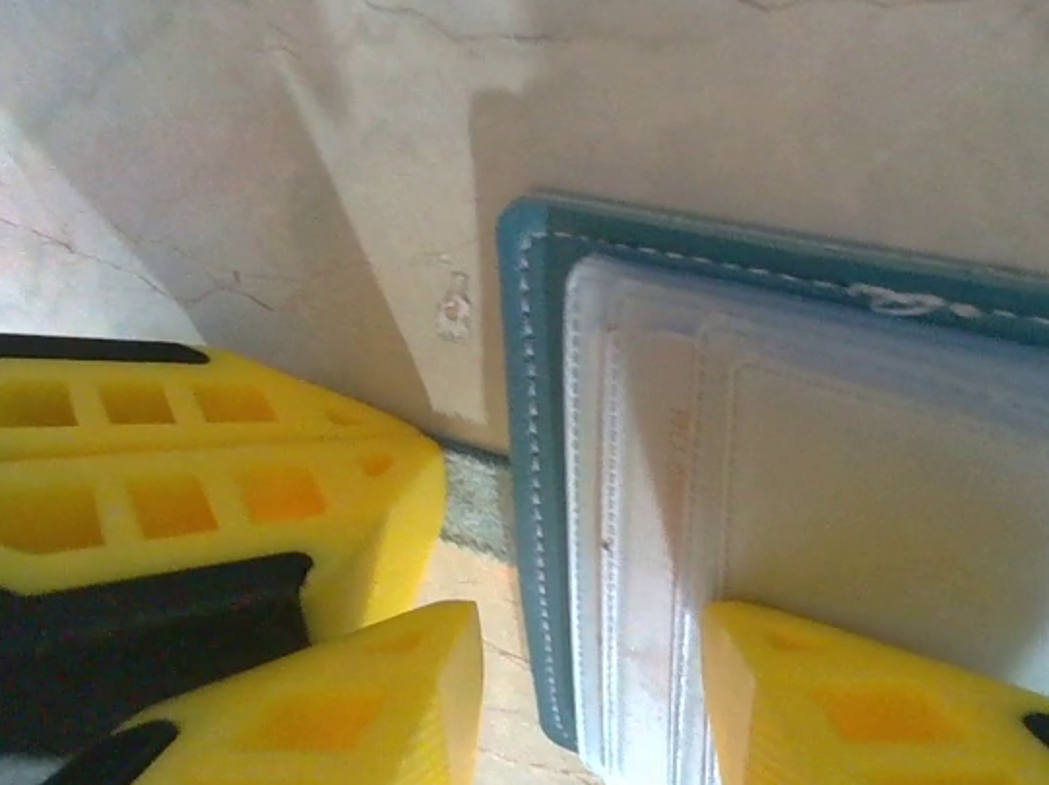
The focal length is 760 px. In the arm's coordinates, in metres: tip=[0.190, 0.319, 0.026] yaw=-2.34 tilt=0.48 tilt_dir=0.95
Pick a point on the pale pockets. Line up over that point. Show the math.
Pale pockets: pixel (844, 504)
Going straight down, the gripper lands at: (624, 590)
Offset right in the image: about 0.024 m
Offset up in the image: about 0.025 m
Image right, in the arm's axes = (cos(yaw), sin(yaw)) = (cos(-2.34), sin(-2.34)) = (-0.696, -0.718)
Image up, in the arm's axes = (-sin(yaw), cos(yaw)) = (0.718, -0.696)
Move = offset right * image right + offset up * image up = 0.024 * (-0.696, -0.718) + 0.025 * (0.718, -0.696) = (0.001, -0.035) m
New position = tip + move = (0.190, 0.319) + (0.001, -0.035) = (0.191, 0.284) m
Length of the move = sqrt(0.001^2 + (-0.035)^2) = 0.035 m
Lined up already (within 0.02 m)? 0.035 >= 0.02, so no
